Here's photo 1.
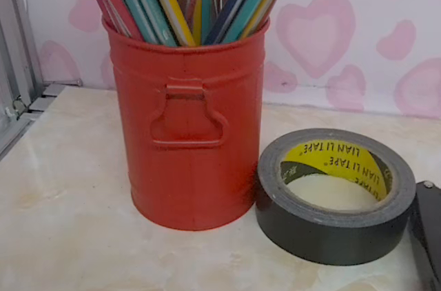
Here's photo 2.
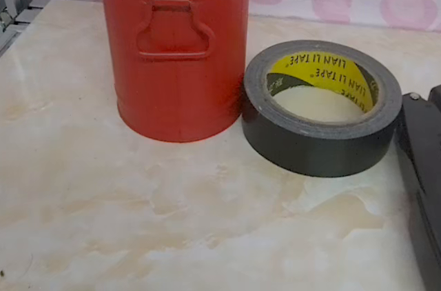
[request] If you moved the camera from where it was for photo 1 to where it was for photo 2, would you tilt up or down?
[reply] Down.
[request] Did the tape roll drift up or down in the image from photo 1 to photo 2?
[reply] Up.
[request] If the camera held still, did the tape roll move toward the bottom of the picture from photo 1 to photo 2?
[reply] No.
